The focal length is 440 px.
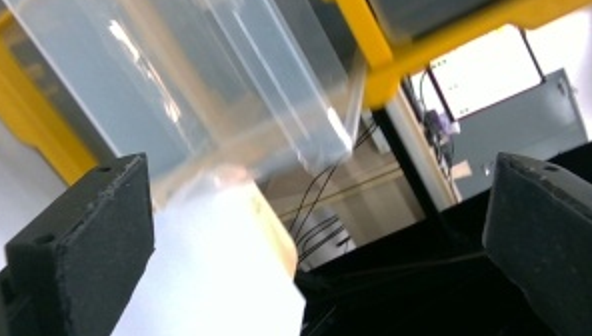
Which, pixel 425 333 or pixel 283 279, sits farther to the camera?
pixel 425 333

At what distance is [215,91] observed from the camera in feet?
0.762

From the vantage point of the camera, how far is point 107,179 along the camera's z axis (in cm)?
8.6

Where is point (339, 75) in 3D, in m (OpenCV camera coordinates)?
(0.022, -0.048, 0.224)

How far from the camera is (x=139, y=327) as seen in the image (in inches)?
11.14

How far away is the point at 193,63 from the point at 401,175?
1374 mm

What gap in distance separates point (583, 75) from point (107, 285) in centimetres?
246.5

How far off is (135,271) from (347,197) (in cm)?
154.0

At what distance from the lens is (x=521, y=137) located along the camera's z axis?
6.562 feet

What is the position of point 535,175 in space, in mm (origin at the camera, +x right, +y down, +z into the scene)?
(46, 1, 85)

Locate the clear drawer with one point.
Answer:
(191, 61)

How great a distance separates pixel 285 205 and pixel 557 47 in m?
1.479

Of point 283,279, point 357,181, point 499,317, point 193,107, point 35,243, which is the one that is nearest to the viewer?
point 35,243

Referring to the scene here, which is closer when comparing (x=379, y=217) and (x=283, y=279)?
(x=283, y=279)

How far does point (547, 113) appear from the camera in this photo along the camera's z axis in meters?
1.952

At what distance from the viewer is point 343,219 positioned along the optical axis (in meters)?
1.664

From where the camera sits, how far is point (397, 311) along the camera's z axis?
1306 millimetres

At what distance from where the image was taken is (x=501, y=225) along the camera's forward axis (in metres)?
0.095
